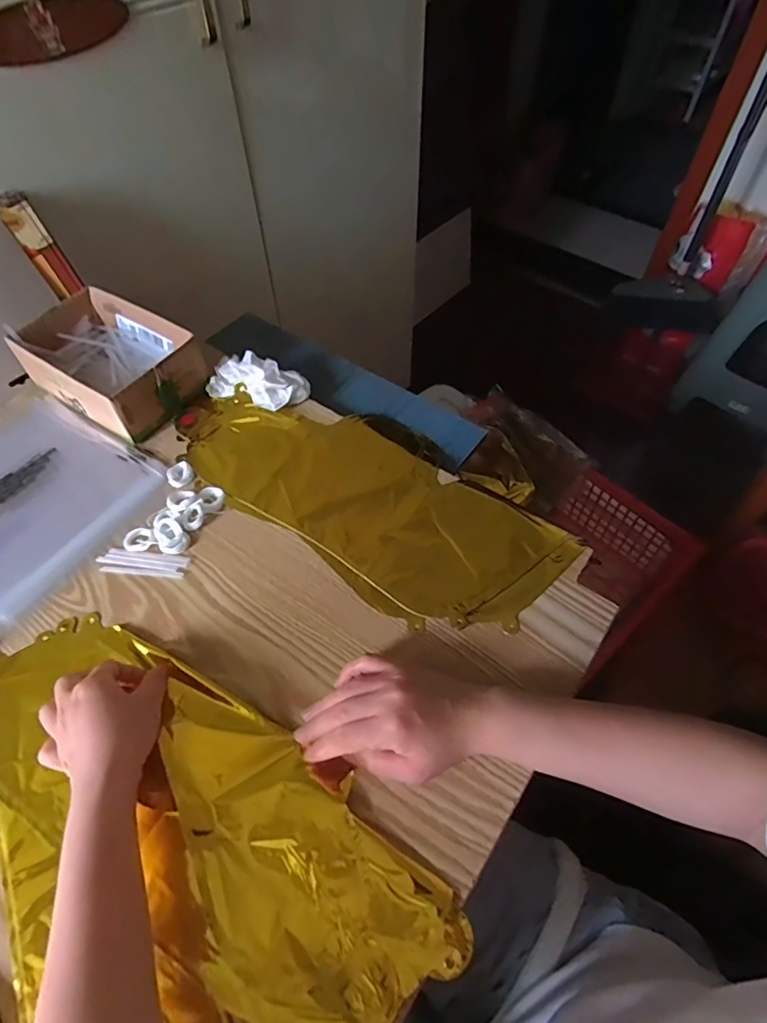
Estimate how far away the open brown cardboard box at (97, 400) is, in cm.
60.5
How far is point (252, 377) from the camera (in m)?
0.60
